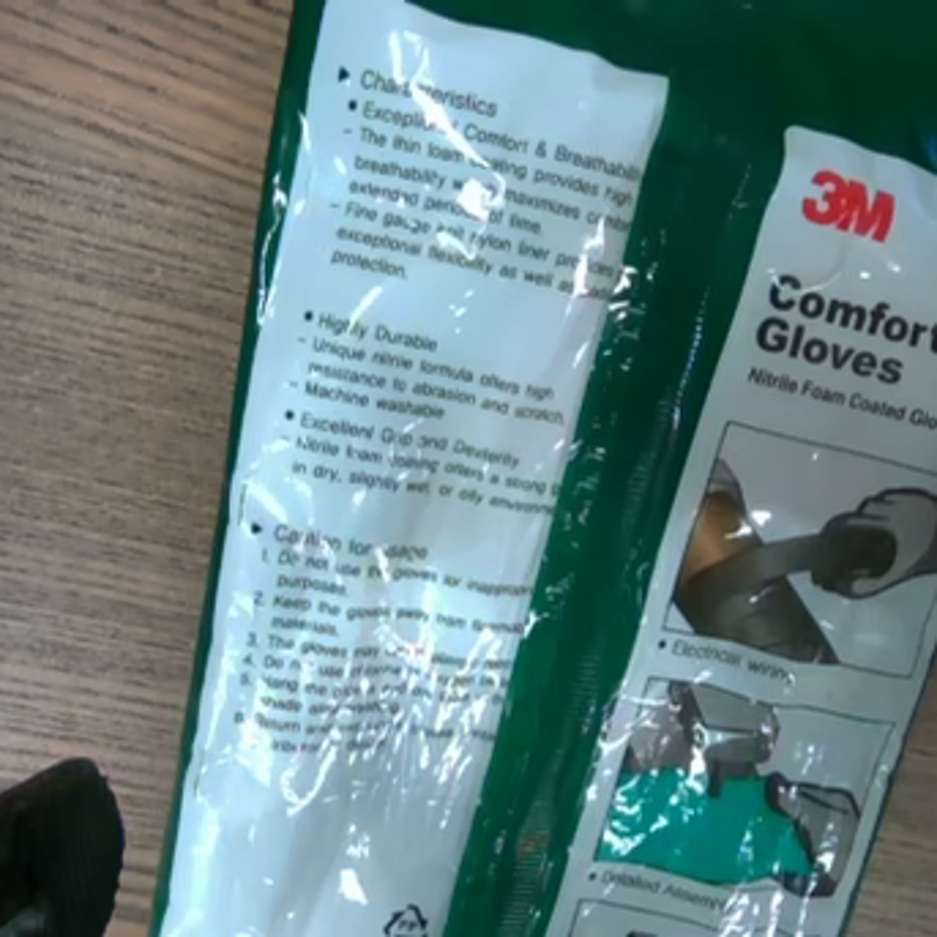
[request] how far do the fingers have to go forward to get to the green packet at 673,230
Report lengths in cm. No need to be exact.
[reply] ~7 cm.
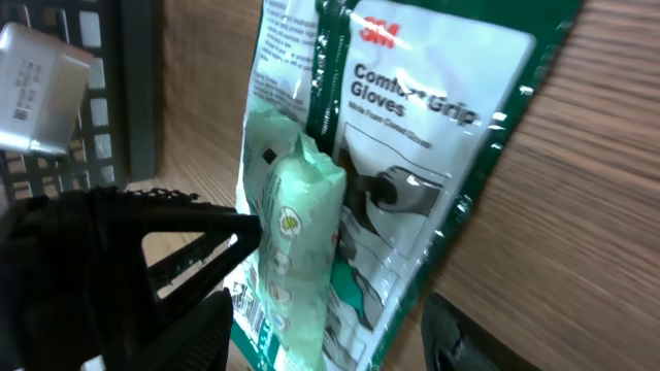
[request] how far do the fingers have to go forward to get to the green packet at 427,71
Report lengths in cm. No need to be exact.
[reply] ~5 cm.
